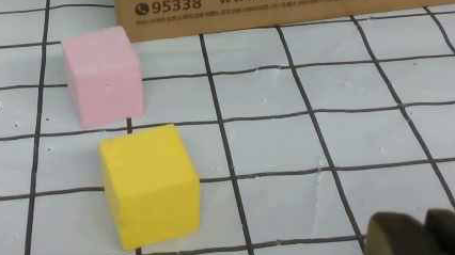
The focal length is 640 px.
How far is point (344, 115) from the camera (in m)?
0.342
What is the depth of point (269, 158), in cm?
32.1
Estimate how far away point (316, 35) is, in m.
0.397
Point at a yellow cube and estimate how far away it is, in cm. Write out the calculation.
Pixel: (150, 186)
Endpoints: (138, 133), (166, 240)
Apparent span = √((166 − 138)² + (240 − 133)²) = 111 px
Physical span ≈ 4.9 cm
Distance = focal length × physical span / apparent span = 640 × 4.9 / 111 = 28.3 cm
